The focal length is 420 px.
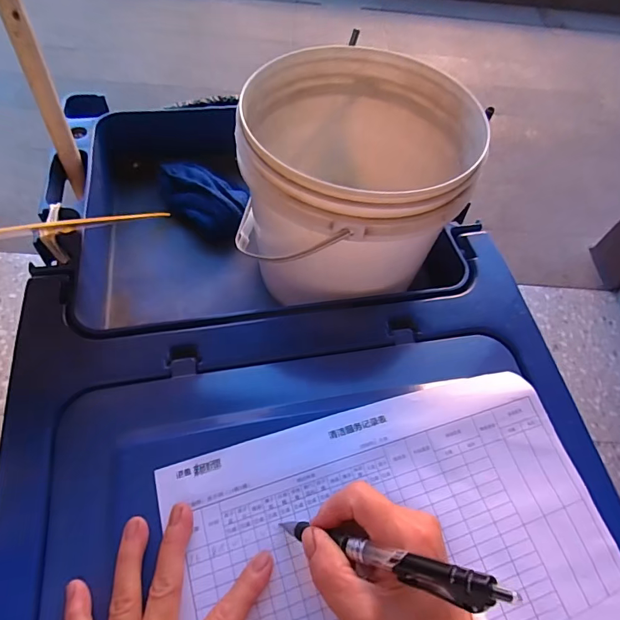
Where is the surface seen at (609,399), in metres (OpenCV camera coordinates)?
(1.008, 0.302, 1.425)

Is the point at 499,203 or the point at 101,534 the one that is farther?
the point at 499,203

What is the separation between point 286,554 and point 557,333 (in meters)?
1.604

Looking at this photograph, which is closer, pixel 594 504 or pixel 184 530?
pixel 184 530

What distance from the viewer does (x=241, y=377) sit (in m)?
0.444

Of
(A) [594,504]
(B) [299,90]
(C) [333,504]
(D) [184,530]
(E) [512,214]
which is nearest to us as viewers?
(C) [333,504]

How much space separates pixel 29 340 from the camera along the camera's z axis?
0.348 metres

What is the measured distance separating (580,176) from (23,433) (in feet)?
7.185

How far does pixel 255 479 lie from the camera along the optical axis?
11.60 inches

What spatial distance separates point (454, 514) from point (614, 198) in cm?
201.4

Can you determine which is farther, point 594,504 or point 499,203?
point 499,203

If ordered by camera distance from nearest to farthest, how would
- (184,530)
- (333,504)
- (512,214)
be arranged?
(333,504)
(184,530)
(512,214)

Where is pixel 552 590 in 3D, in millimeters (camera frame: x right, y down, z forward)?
(159, 184, 277)

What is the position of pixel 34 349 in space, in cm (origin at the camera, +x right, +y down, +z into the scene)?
(-22.5, 3.2, 34.6)

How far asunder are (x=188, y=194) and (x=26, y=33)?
207mm

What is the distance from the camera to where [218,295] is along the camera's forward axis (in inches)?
18.89

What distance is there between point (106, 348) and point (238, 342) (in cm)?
10.9

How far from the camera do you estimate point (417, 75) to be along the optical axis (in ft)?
1.335

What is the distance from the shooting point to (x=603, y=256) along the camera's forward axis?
1.755 meters

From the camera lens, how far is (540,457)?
0.320m

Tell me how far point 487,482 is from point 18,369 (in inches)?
14.60

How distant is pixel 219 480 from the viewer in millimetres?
294

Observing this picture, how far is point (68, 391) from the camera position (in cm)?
33.1
